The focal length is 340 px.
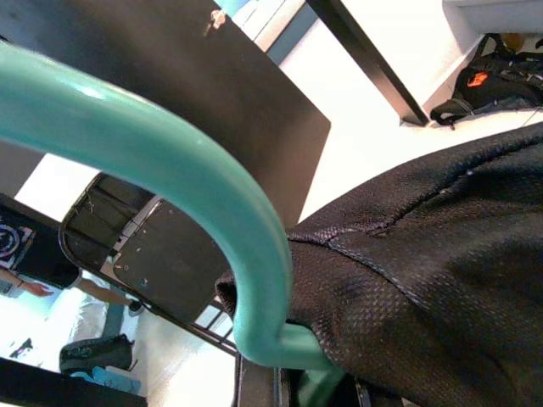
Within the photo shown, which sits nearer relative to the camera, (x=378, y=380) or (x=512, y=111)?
(x=378, y=380)

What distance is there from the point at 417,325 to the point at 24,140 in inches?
3.15

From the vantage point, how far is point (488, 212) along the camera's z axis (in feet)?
0.26

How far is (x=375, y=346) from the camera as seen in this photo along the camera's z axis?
0.06 m

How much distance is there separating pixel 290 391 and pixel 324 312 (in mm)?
17

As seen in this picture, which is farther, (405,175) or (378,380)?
(405,175)

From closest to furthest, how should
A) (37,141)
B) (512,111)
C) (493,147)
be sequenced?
(37,141) < (493,147) < (512,111)

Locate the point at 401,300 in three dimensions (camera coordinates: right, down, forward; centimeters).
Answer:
(2.5, 2.0, 6.3)

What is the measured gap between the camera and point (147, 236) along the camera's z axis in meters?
1.08

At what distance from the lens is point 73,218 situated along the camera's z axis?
3.390 feet

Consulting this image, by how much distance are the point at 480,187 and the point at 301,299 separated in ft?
0.17

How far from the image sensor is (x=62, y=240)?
1031 millimetres

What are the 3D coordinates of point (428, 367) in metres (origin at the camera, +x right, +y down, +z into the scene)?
(0.031, 0.034, 0.066)

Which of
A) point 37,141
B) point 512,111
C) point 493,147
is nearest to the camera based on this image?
point 37,141

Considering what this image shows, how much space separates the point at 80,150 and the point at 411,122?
1.37m

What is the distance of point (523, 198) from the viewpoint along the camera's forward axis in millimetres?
79

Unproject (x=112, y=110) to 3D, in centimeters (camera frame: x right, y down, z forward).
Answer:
(-2.7, -1.5, 5.7)

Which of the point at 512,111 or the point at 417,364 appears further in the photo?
the point at 512,111

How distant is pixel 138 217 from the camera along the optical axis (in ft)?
3.52

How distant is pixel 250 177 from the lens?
0.06m

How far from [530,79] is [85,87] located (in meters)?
1.22

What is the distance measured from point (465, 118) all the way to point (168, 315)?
1205 millimetres

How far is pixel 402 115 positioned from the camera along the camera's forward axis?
1286 millimetres
